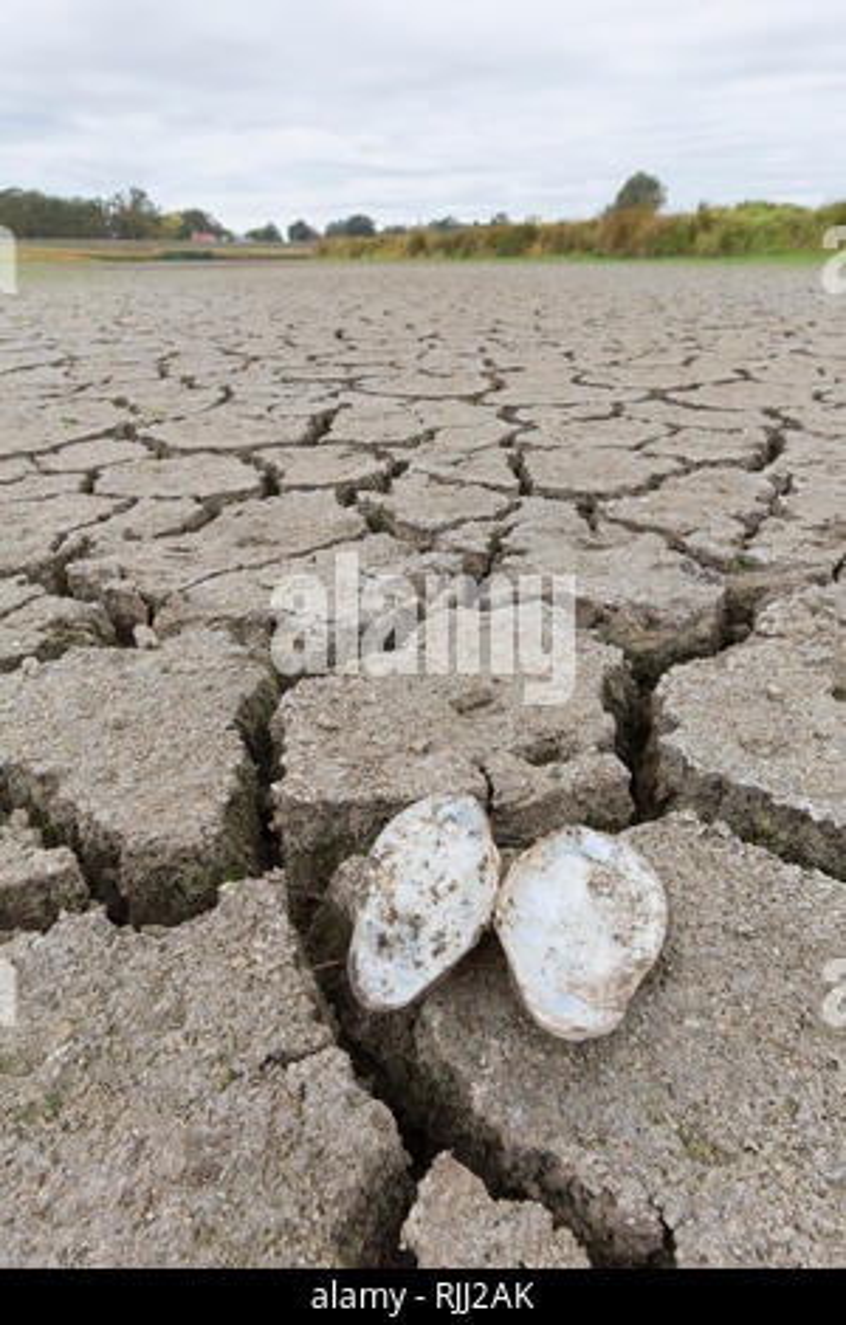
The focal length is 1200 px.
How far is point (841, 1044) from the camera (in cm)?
58.1
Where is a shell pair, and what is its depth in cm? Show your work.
Pixel: (534, 914)
Edges: (368, 895), (661, 940)
Size in pixels = √((661 - 368)² + (940 - 895)²) = 296 px
Actual size ≈ 15.0 cm
Depth = focal length × actual size / size in pixels = 1200 × 15.0 / 296 = 60.8 cm
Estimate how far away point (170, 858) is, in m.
0.698
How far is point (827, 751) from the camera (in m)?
0.766
